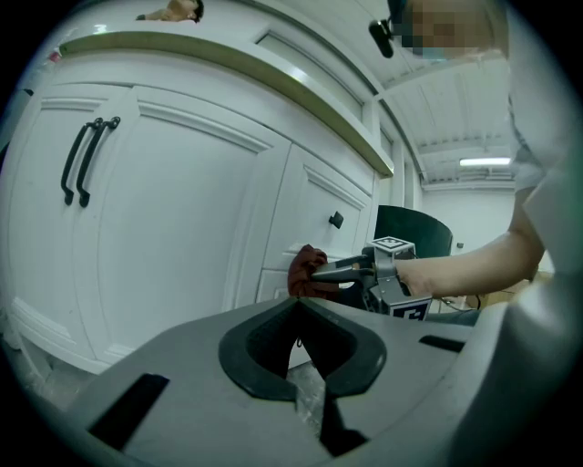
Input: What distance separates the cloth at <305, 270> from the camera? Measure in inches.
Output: The image puts the cloth at <305, 270> at a depth of 8.6 in.
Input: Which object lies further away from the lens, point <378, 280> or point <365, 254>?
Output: In this photo, of point <378, 280> and point <365, 254>, the more distant one is point <365, 254>.
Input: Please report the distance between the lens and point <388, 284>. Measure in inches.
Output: Point <388, 284> appears at a camera distance of 6.3 in.
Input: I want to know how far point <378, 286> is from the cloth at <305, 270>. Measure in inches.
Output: distance from point <378, 286> to the cloth at <305, 270> is roughly 4.4 in
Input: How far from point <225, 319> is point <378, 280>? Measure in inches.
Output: The direct distance between point <378, 280> and point <225, 319> works out to 7.6 in.
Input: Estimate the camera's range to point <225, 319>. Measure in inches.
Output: The camera is separated from point <225, 319> by 2.7 in.
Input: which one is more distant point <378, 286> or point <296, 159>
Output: Depth comparison of point <378, 286> and point <296, 159>: the farther is point <296, 159>.
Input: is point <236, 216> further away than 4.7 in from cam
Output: Yep.
